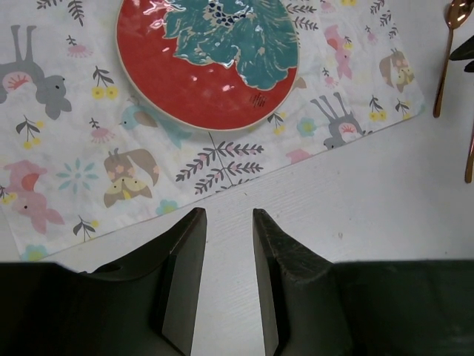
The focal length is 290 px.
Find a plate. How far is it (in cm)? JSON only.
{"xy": [208, 74], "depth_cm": 34.5}
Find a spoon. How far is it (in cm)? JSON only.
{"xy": [446, 60], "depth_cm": 45.2}
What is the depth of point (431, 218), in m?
0.422
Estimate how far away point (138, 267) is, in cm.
7.5
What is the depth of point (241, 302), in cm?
34.2
